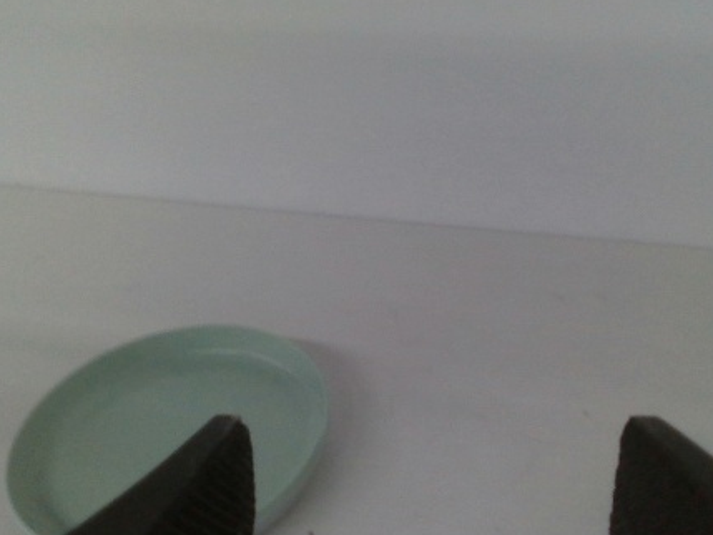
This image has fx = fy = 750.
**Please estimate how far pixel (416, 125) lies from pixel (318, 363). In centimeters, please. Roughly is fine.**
22 cm

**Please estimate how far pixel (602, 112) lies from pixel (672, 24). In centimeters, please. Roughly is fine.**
8 cm

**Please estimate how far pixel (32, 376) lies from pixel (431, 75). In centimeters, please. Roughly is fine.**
38 cm

